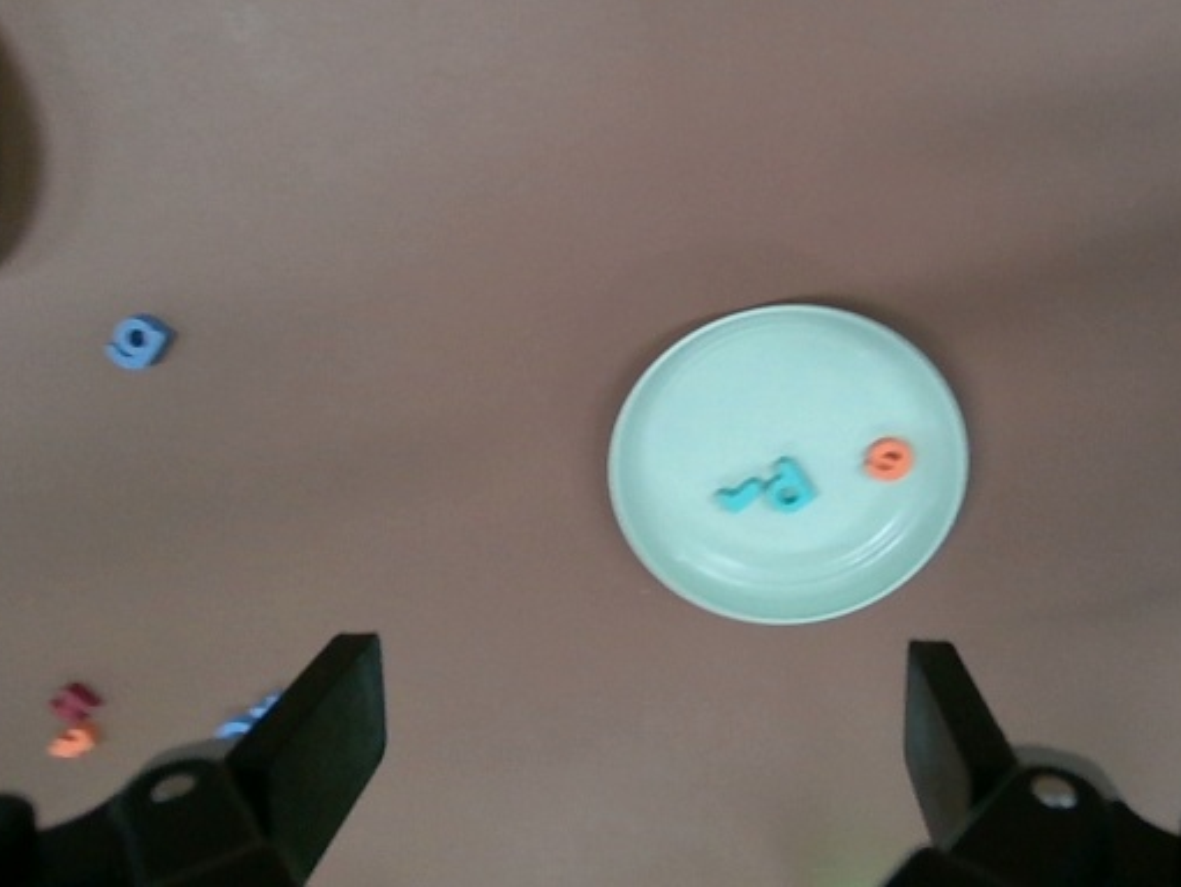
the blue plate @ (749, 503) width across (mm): 199
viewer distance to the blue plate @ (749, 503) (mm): 529
